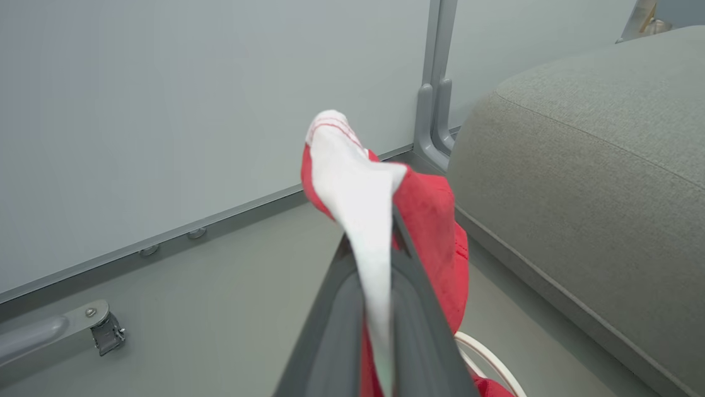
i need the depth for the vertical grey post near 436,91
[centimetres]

77.2 cm

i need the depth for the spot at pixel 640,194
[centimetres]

32.0 cm

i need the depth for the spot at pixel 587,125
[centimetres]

37.3 cm

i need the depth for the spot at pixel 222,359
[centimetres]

49.6 cm

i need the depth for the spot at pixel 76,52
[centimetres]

41.1 cm

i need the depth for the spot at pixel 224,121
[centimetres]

55.8 cm

